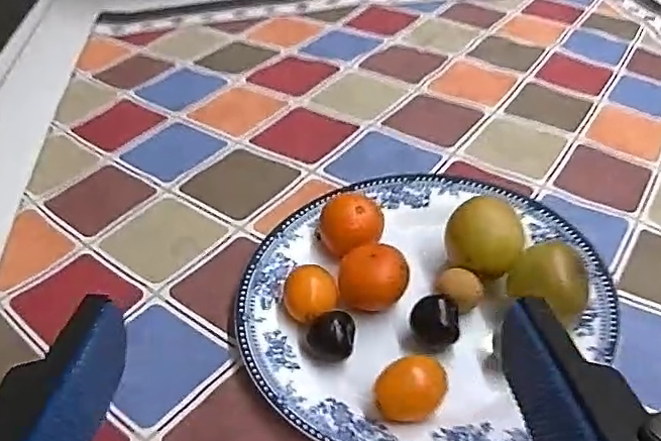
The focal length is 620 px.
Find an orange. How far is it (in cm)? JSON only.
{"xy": [372, 274], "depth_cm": 32.7}
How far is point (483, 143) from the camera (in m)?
0.47
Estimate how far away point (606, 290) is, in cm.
32.3
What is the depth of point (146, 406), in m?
0.30
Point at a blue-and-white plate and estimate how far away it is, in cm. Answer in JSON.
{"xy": [479, 429], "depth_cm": 26.4}
